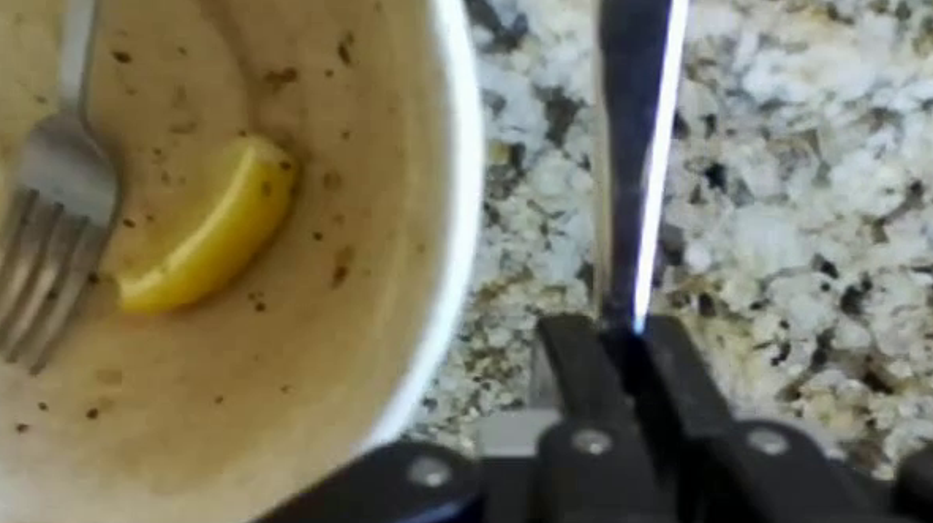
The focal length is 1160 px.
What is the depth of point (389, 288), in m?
0.256
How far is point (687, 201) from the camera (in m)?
0.276
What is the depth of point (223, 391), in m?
0.279
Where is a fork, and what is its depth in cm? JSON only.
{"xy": [65, 174], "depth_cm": 28.4}
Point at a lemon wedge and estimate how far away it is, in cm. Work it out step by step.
Position in the image: (228, 229)
Edges: (146, 314), (285, 150)
Size in pixels = sqrt((285 - 146)^2 + (314 - 150)^2) = 215 px
Actual size ≈ 5.3 cm
Distance from the camera = focal length * actual size / size in pixels = 1160 * 5.3 / 215 = 28.6 cm
